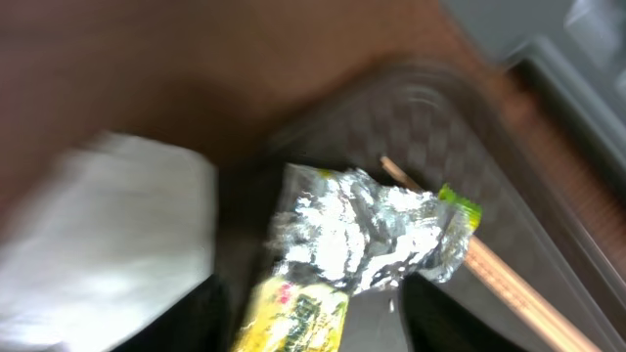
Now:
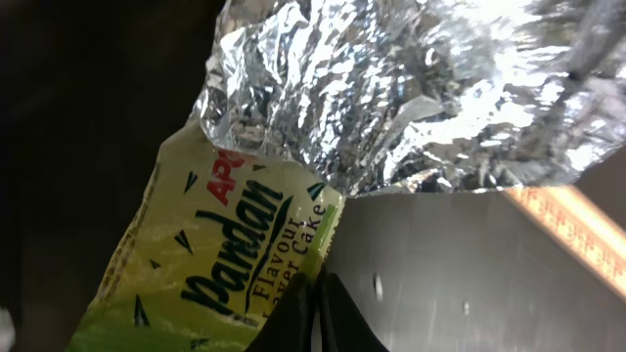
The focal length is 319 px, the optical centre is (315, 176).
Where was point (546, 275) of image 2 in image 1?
[484, 307]
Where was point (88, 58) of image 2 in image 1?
[245, 177]
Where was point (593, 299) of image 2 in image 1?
[513, 325]
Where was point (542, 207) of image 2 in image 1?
[478, 267]
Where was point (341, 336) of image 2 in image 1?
on the gripper
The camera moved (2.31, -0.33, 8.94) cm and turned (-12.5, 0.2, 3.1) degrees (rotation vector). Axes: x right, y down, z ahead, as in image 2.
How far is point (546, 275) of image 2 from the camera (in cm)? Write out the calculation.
Match in image 1: (484, 307)
Lens distortion: small
Corrected for the turn = (484, 307) rotated by (12.5, -0.2, -3.1) degrees = (477, 223)
Parallax in x = 477 - 546 = -69 px
Pixels from centre = 477 - 315 = 162 px
Depth = (focal length · move right - pixels from centre · move ahead) / parallax = (319 · 2.31 - 162 · 8.94) / (-69) = (736.89 - 1448.28) / (-69) = -711.39 / (-69) = 10.3 cm
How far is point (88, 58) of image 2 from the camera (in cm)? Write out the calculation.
Match in image 1: (245, 177)
Lens distortion: small
Corrected for the turn = (245, 177) rotated by (12.5, -0.2, -3.1) degrees = (241, 110)
Parallax in x = 241 - 88 = 153 px
Pixels from centre = 241 - 315 = -74 px
Depth = (focal length · move right - pixels from centre · move ahead) / parallax = (319 · 2.31 - (-74) · 8.94) / 153 = (736.89 - (-661.56)) / 153 = 1398.45 / 153 = 9.1 cm
